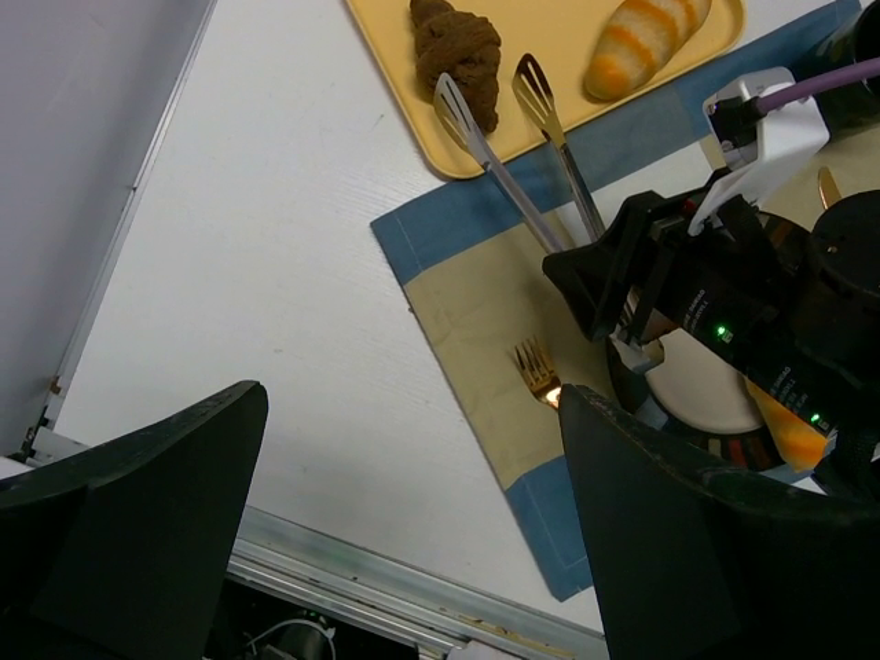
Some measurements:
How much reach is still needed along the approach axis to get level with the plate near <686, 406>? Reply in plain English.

For the fingertips to be even with the plate near <686, 406>, the arm must advance 16.6 centimeters.

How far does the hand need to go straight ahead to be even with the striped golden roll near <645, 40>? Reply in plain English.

In the pointing direction, the distance still to close between the jaws and the striped golden roll near <645, 40> is 38.0 centimeters.

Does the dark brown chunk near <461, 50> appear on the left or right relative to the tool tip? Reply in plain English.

Aligning the TCP with the dark brown chunk near <461, 50> requires a shift to the right.

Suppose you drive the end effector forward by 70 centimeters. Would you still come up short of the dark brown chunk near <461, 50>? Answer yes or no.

no

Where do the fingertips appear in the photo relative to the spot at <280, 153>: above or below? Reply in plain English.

The fingertips appear below the spot at <280, 153> in the photo.

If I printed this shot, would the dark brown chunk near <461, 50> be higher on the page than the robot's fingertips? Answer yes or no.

Yes.

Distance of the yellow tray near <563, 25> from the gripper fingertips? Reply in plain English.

Right now, the yellow tray near <563, 25> is 44.4 centimeters from the gripper tips.

